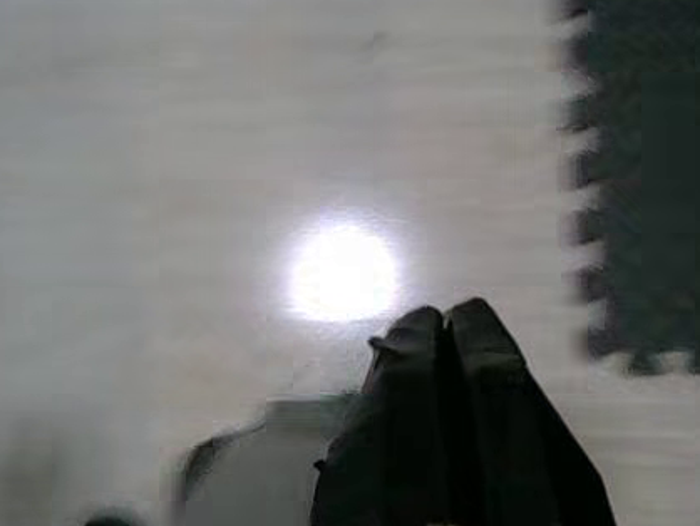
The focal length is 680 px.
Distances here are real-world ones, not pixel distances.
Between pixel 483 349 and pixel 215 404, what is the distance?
1.850ft

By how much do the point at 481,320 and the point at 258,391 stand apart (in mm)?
542

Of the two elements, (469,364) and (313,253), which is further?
(313,253)

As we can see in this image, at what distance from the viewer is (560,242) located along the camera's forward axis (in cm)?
61.5

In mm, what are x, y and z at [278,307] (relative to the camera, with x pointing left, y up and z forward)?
(65, -41, 630)

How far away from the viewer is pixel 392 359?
0.084 m

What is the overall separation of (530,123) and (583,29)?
0.107 m

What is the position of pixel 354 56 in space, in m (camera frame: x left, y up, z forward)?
(-0.004, 0.209, 0.685)

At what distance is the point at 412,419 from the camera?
7.3 cm

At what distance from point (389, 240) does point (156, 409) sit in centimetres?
26.1

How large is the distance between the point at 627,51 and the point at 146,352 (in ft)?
1.734

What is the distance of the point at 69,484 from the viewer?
61.9cm

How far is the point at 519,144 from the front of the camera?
2.080 ft

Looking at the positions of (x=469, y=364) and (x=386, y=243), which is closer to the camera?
(x=469, y=364)

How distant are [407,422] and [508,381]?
1.3 centimetres

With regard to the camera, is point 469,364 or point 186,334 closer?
point 469,364

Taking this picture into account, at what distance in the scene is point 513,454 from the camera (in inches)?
2.71

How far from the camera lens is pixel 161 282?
0.651 m

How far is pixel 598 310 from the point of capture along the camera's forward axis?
602 mm

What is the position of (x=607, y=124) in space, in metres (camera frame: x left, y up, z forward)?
(-0.237, 0.128, 0.620)

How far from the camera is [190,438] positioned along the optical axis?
61.3cm
